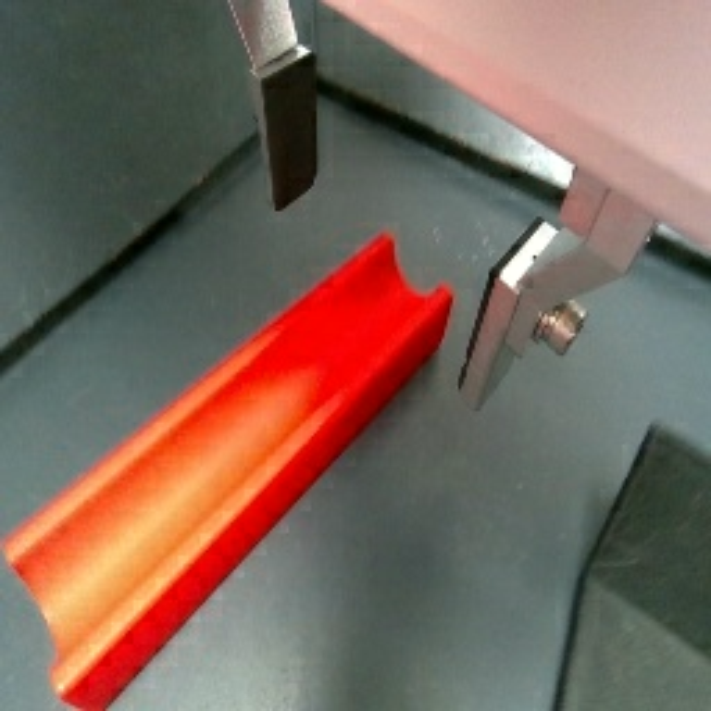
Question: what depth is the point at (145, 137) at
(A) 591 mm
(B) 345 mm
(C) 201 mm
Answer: C

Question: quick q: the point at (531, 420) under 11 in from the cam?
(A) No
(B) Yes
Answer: B

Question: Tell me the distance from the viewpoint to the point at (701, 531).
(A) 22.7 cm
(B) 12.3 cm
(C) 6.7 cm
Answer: B

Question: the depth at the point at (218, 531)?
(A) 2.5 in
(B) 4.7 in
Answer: B

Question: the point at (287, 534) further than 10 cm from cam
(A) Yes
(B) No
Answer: A

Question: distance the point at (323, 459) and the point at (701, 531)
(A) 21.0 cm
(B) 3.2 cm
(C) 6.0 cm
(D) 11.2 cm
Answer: D

